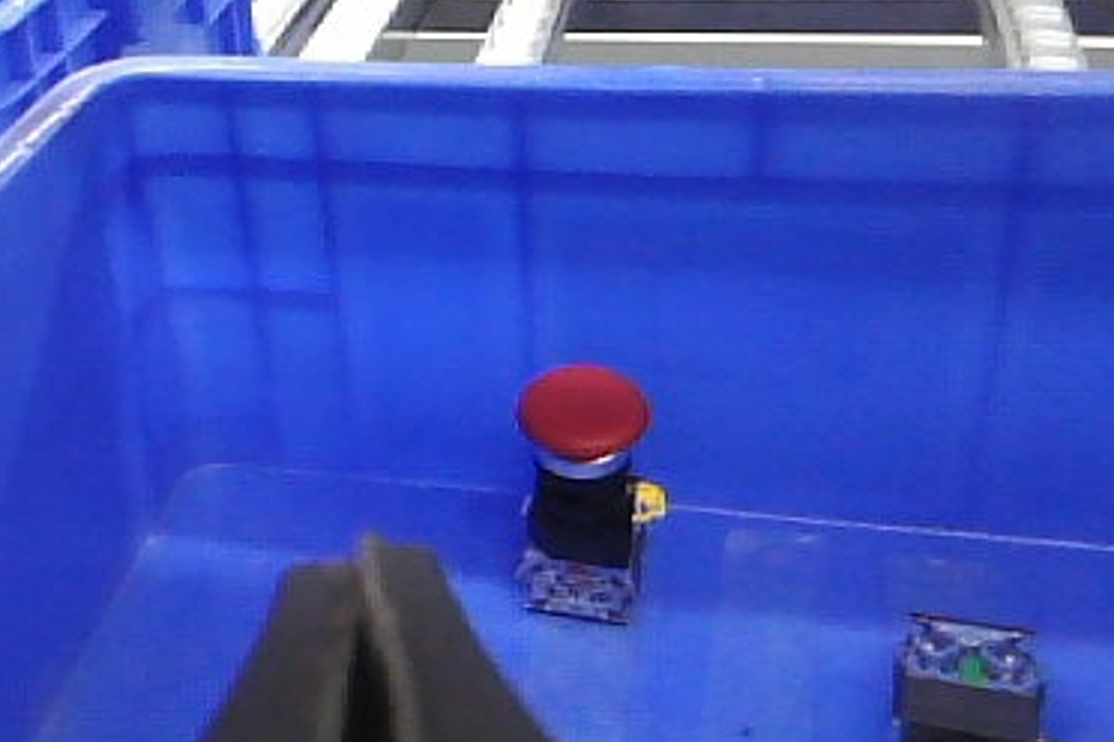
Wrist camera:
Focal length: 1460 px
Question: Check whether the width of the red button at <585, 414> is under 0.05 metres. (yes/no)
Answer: Yes.

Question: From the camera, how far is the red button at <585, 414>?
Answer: About 416 millimetres.

